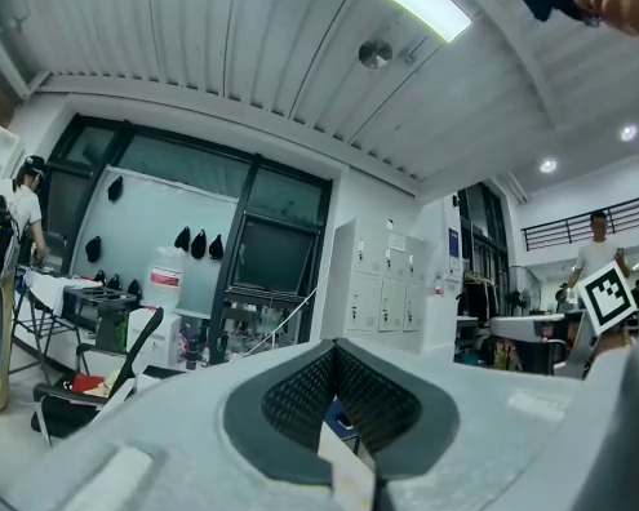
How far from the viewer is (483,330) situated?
8.184 feet

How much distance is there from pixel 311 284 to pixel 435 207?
2.310 m

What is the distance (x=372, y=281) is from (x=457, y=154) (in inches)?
74.30

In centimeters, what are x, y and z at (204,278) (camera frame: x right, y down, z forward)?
(-114.9, 23.4, 183.2)

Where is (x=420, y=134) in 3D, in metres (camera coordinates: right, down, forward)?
(1.078, -1.313, 1.729)

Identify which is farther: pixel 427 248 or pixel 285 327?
pixel 285 327

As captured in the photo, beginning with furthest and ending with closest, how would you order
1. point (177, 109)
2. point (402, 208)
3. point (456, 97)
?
point (402, 208) > point (177, 109) > point (456, 97)

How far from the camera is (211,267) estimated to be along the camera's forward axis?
186.5 centimetres

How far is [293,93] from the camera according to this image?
1543 mm

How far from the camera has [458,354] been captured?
90.38 inches

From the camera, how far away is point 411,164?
7.350 feet

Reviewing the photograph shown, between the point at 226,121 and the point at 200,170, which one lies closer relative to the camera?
the point at 226,121

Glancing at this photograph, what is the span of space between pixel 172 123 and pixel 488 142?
11.588 feet

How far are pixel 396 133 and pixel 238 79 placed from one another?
1733 millimetres

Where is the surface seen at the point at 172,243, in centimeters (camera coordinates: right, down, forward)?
(-147.8, -10.5, 173.7)

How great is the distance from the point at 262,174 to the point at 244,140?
0.470 metres

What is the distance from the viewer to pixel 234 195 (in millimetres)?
2067

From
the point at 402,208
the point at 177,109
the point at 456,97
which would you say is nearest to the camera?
the point at 456,97

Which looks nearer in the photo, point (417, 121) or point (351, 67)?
point (351, 67)

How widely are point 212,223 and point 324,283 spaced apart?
1.312m

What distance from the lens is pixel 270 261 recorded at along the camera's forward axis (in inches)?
86.74

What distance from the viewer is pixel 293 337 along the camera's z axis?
89.93 inches

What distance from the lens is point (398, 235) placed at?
1.734 meters
